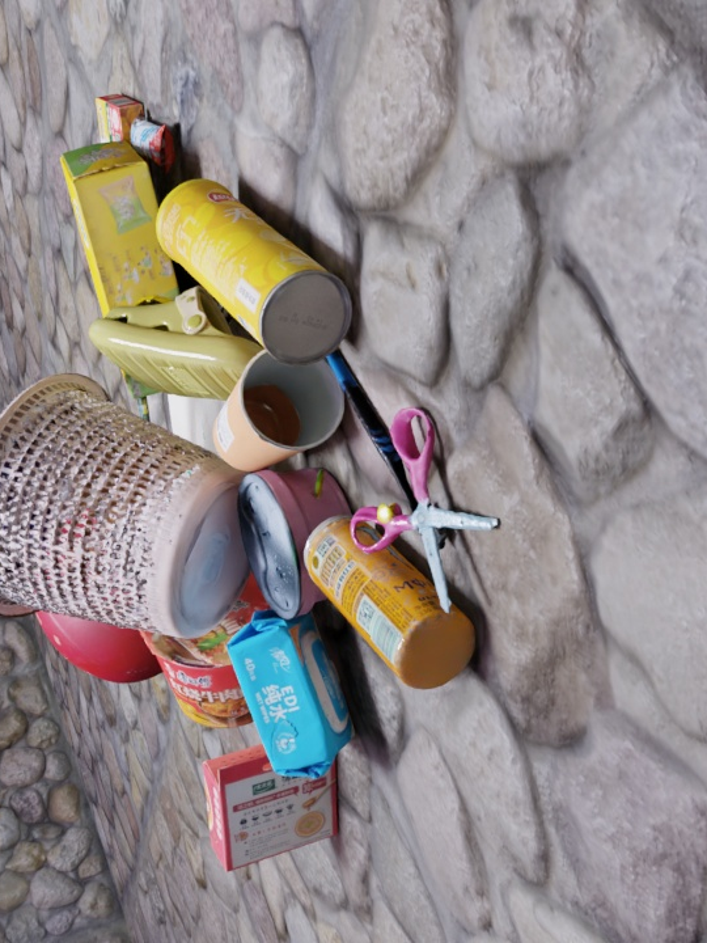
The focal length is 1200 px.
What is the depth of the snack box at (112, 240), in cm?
112.4
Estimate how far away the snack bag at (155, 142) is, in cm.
111.2
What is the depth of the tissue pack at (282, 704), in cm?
98.3
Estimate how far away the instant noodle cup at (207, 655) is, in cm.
111.5
